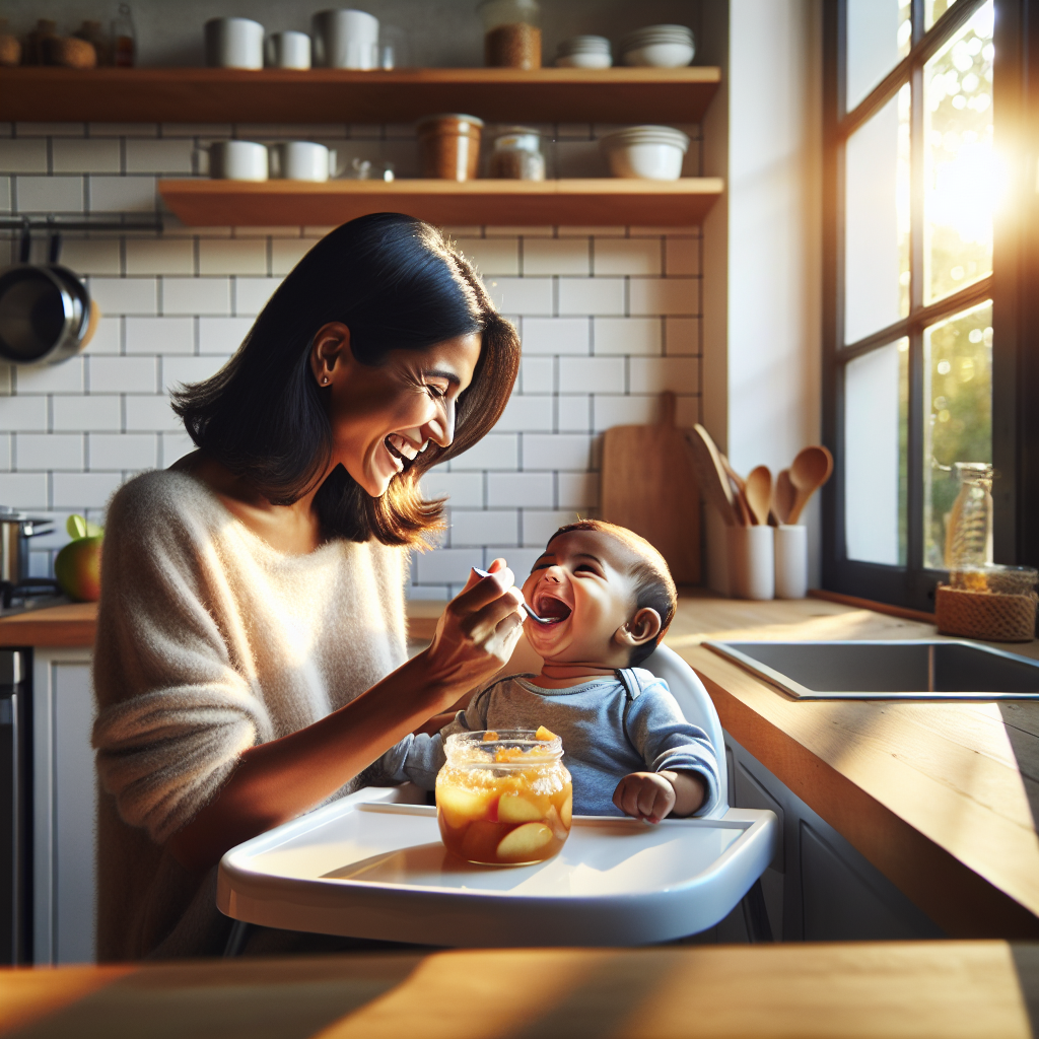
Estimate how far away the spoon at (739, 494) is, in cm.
250.0
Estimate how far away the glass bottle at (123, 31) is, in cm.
264.8
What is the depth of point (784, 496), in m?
2.551
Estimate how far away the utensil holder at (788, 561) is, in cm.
248.0
